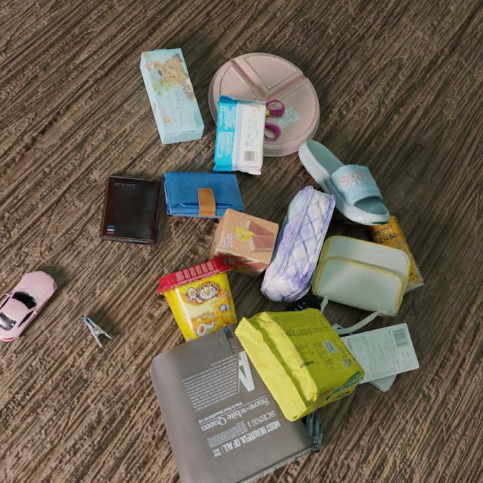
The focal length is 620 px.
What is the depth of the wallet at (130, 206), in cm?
107.0
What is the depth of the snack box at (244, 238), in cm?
107.0
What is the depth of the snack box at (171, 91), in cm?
114.1
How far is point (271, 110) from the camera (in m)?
1.161
